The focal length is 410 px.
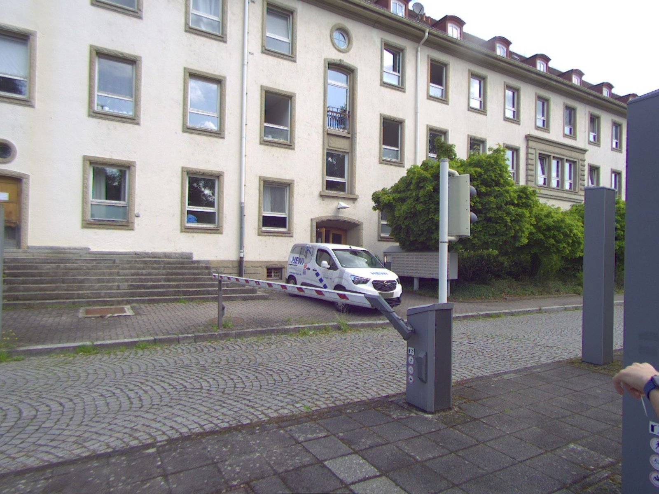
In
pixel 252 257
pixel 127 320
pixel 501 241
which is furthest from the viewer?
pixel 252 257

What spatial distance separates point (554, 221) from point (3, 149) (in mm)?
20087

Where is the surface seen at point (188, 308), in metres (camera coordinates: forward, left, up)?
(9.80, 3.45, -1.45)

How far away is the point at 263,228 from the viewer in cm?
1605

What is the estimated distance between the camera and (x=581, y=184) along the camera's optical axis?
530cm

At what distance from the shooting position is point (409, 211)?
46.4 feet

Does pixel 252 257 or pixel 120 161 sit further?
pixel 252 257

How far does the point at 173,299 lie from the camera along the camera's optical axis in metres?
10.9

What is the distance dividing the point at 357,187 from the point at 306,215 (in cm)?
288

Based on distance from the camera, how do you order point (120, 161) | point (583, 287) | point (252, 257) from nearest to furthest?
point (583, 287), point (120, 161), point (252, 257)

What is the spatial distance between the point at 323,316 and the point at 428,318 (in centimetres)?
309

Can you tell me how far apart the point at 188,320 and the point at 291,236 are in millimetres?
8355

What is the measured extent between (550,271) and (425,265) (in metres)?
9.01

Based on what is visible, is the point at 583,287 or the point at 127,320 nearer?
the point at 583,287

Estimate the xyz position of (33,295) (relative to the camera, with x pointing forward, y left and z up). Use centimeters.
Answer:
(957, 713, -112)

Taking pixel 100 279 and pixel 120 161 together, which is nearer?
pixel 100 279

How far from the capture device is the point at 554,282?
18.1 m

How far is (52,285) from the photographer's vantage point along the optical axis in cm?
1002

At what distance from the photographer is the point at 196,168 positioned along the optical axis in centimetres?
1473

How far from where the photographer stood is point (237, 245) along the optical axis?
15529 millimetres

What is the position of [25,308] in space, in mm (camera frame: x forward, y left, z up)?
(9026, 6897, -1332)

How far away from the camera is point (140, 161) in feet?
45.0

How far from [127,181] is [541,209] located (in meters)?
15.7
